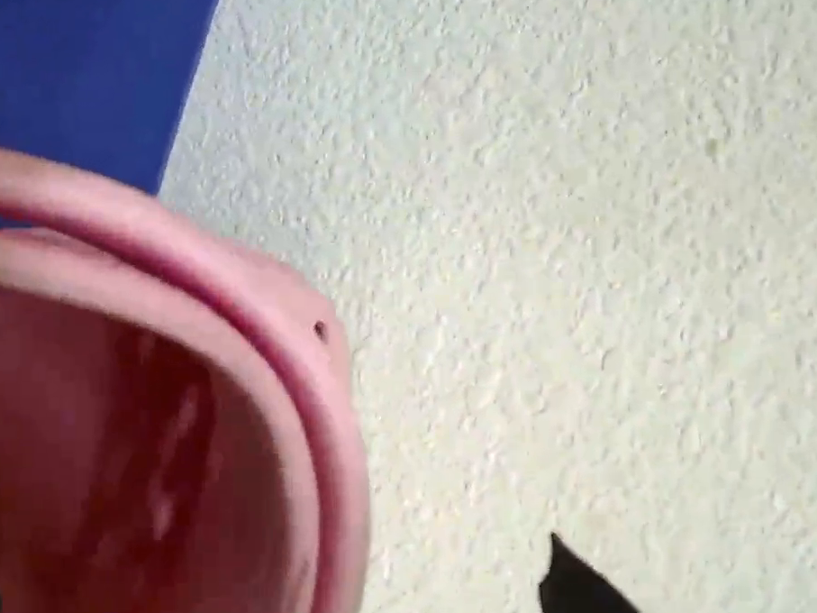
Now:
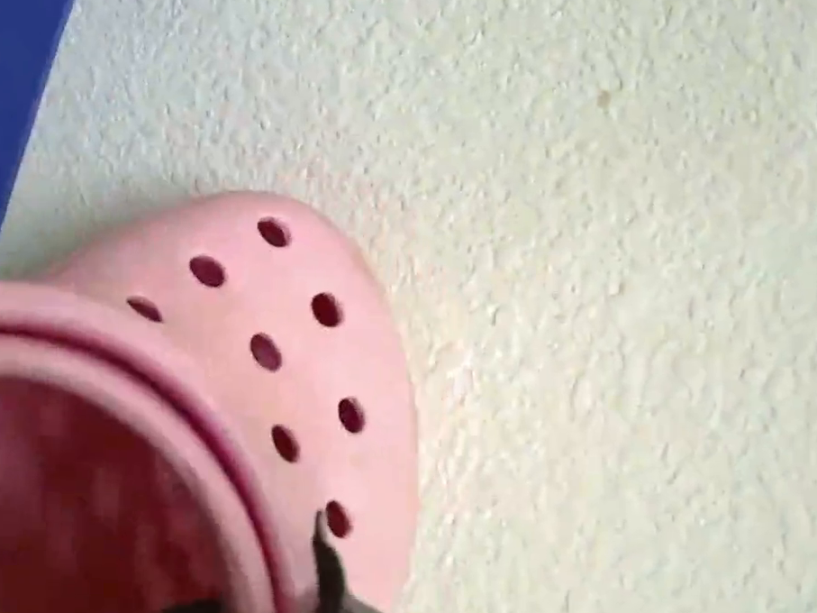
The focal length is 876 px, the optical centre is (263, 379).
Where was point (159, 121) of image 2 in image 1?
[271, 168]
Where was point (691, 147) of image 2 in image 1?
[799, 195]
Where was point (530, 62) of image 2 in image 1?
[637, 110]
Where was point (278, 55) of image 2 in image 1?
[387, 104]
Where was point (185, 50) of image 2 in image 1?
[294, 100]
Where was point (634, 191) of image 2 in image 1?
[742, 238]
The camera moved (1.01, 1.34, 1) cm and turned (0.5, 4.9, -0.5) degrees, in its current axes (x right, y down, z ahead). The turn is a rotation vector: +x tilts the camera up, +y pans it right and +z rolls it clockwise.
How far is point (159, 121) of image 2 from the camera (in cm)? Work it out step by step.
Match in image 1: (271, 168)
Lens distortion: small
Corrected for the turn = (271, 168) rotated by (-0.5, -4.9, 0.5) degrees = (198, 175)
Parallax in y = 175 - 121 = 54 px
Pixels from centre = 175 - 379 = -204 px
Depth = (focal length * move down - pixels from centre * move ahead) / parallax = (876 * 1.34 - (-204) * 1) / 54 = (1173.84 - (-204)) / 54 = 1377.84 / 54 = 25.5 cm
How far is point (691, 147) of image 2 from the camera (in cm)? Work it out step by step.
Match in image 1: (799, 195)
Lens distortion: too large to triangulate
Depth ~ 19.7 cm
